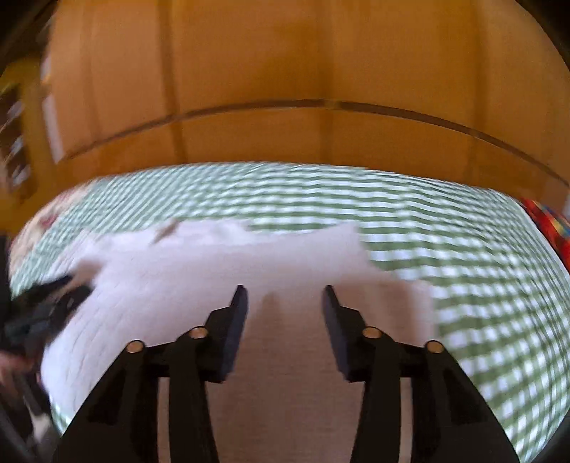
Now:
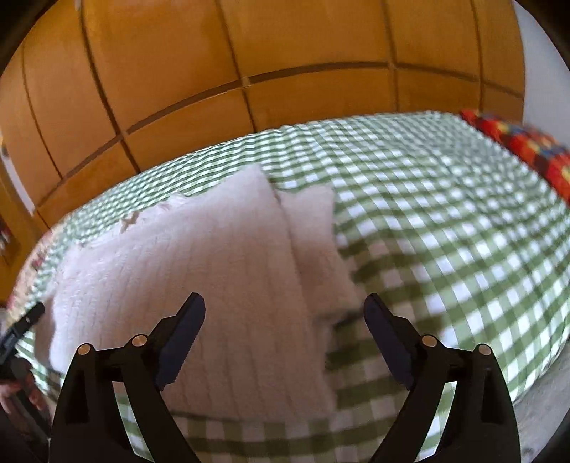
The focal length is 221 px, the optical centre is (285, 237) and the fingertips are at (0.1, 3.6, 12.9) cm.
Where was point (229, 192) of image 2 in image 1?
[314, 249]
